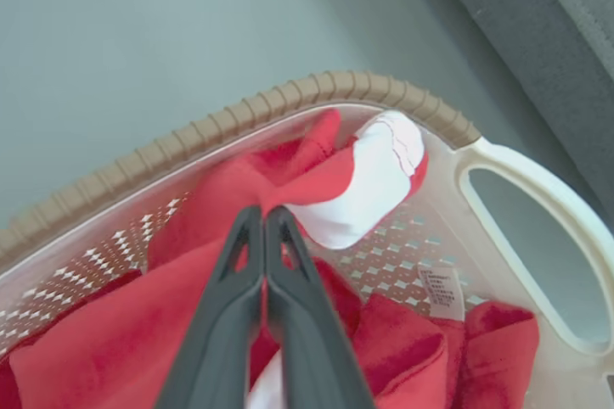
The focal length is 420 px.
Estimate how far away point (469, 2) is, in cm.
26.3
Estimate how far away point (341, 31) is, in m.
0.284
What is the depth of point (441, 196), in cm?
15.0
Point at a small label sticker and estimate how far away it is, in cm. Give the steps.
Pixel: (442, 288)
Opposite edges: (437, 265), (449, 318)
Span in the image = √((449 − 437)² + (318 − 265)²) = 54 px
True span ≈ 2.2 cm
Distance from the camera = focal length × true span / span in the image = 420 × 2.2 / 54 = 17.1 cm
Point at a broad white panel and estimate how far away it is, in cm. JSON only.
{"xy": [378, 175], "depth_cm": 12.3}
